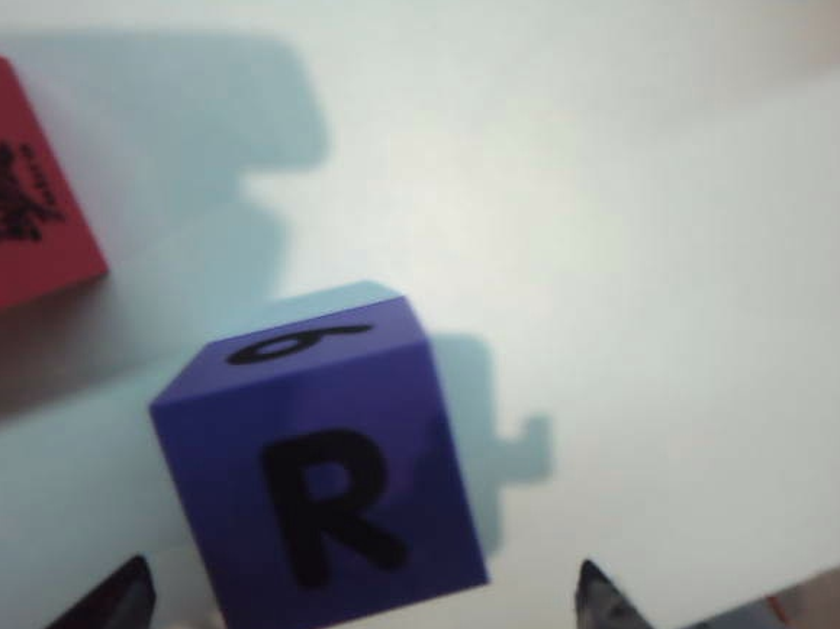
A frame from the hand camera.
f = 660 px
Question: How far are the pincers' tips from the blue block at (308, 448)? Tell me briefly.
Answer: That's about 3.0 centimetres.

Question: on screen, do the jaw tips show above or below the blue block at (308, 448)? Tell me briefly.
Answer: In the 2D image, the jaw tips are below the blue block at (308, 448).

